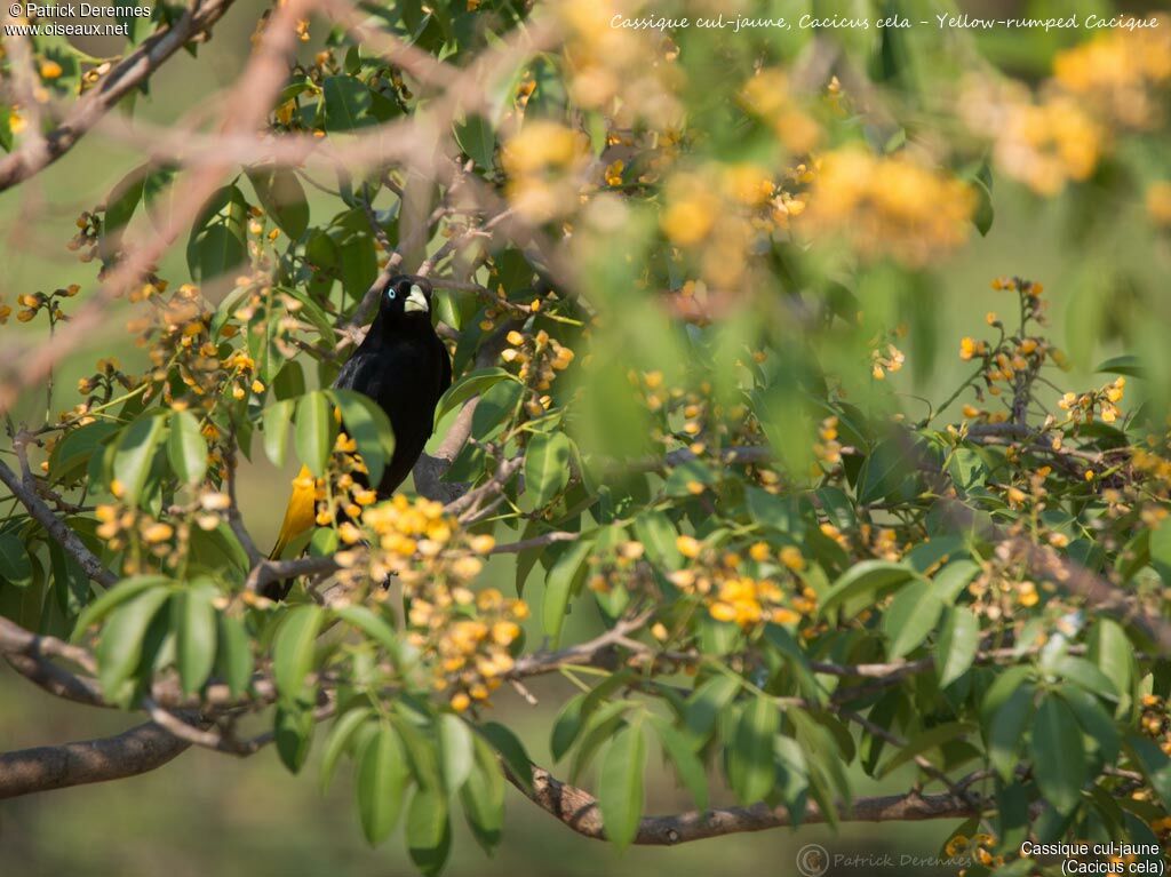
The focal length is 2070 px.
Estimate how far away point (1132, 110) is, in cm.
122.7
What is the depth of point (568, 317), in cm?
191.6
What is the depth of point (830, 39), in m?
1.362
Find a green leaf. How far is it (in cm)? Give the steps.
Pixel: (623, 786)
Opposite edges: (618, 846), (628, 726)
Apparent size = √((628 - 618)² + (846 - 726)²) = 120 px
Real size ≈ 8.3 cm
Distance from the camera = focal length · real size / apparent size = 2070 · 8.3 / 120 = 143.2 cm
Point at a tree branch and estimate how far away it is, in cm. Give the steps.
Pixel: (727, 818)
Opposite edges: (509, 779), (977, 814)
Apparent size = √((977 - 509)² + (814 - 779)²) = 469 px
Real size ≈ 41.3 cm
Distance from the camera = focal length · real size / apparent size = 2070 · 41.3 / 469 = 182.3 cm
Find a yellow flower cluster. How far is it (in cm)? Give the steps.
Pixel: (438, 594)
Opposite edges: (380, 504), (496, 685)
Apparent size = √((496 - 380)² + (685 - 504)²) = 215 px
Real size ≈ 15.1 cm
Distance from the camera = focal length · real size / apparent size = 2070 · 15.1 / 215 = 145.4 cm
